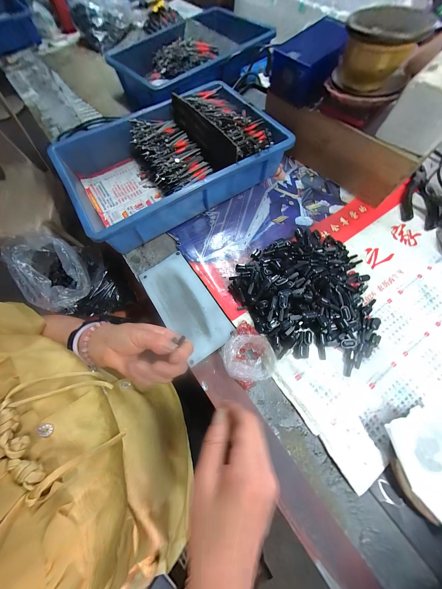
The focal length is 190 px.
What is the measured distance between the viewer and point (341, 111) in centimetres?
33.9

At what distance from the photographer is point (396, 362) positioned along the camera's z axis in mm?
294

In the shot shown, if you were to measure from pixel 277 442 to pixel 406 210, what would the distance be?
19.84 inches

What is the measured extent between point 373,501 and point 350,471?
41 mm

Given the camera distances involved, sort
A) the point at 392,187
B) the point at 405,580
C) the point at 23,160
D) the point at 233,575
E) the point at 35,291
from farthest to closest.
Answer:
the point at 23,160 > the point at 35,291 > the point at 392,187 > the point at 405,580 > the point at 233,575

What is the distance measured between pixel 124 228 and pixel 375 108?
0.466m

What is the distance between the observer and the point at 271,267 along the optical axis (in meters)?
0.333

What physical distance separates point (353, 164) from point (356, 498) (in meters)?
0.555

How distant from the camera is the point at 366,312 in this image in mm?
314

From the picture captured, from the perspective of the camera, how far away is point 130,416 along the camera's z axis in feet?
0.919

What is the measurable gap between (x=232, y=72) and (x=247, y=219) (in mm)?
505

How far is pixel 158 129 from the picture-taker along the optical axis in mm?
426

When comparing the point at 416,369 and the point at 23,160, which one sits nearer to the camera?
the point at 416,369

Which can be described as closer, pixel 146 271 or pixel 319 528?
pixel 319 528

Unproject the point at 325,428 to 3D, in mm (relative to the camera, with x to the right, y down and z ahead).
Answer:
(146, 188, 263)

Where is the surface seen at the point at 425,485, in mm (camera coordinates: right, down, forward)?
(253, 236, 231)

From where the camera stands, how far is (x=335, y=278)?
0.333 meters

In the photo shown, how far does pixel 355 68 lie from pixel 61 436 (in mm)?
657

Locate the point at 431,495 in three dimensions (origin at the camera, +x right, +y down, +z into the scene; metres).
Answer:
(0.256, 0.244, 0.227)

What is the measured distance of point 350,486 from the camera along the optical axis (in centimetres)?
24.1

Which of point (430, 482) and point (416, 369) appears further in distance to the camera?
point (416, 369)

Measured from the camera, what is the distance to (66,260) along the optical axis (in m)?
0.428

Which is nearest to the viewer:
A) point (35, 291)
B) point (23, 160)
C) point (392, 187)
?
point (392, 187)
